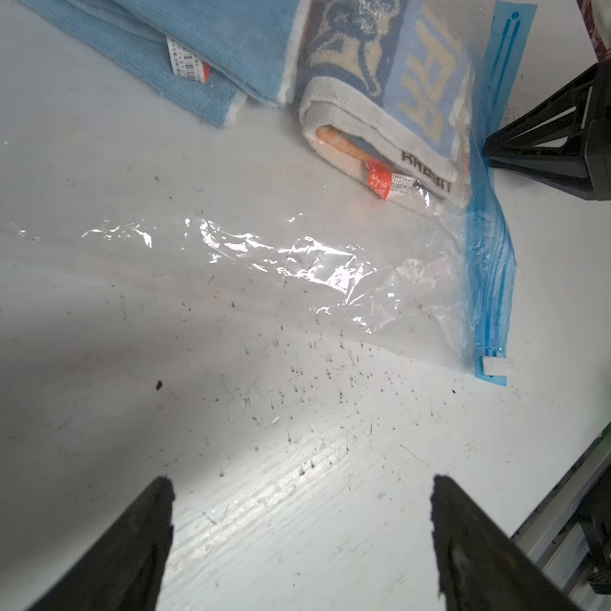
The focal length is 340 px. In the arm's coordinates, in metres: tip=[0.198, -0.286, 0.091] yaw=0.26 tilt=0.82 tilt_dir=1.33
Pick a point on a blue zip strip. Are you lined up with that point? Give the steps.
Blue zip strip: at (490, 257)
Spot straight below the gripper: (224, 446)
Error right in the image ≈ 0.196 m
Error up in the image ≈ 0.113 m
Image right, in the arm's axes = (cos(yaw), sin(yaw)) = (cos(0.26), sin(0.26)) = (0.966, 0.257)
Image up, in the arm's axes = (-sin(yaw), cos(yaw)) = (-0.257, 0.966)
Move = error right * image right + error up * image up = 0.196 * (0.966, 0.257) + 0.113 * (-0.257, 0.966) = (0.160, 0.160) m
Goal = tip + move = (0.198, -0.286) + (0.160, 0.160) = (0.358, -0.126) m
Length of the move = sqrt(0.160^2 + 0.160^2) = 0.226 m
Lined up (within 0.02 m)? 0.226 >= 0.02, so no
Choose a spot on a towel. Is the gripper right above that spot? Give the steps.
Towel: at (385, 111)
Spot straight below the gripper: (224, 446)
Error right in the image ≈ 0.079 m
Error up in the image ≈ 0.175 m
Image right, in the arm's axes = (cos(yaw), sin(yaw)) = (cos(0.26), sin(0.26)) = (0.966, 0.257)
Image up, in the arm's axes = (-sin(yaw), cos(yaw)) = (-0.257, 0.966)
Move = error right * image right + error up * image up = 0.079 * (0.966, 0.257) + 0.175 * (-0.257, 0.966) = (0.031, 0.189) m
Goal = tip + move = (0.198, -0.286) + (0.031, 0.189) = (0.229, -0.097) m
Length of the move = sqrt(0.031^2 + 0.189^2) = 0.192 m
Lined up (within 0.02 m)? 0.192 >= 0.02, so no
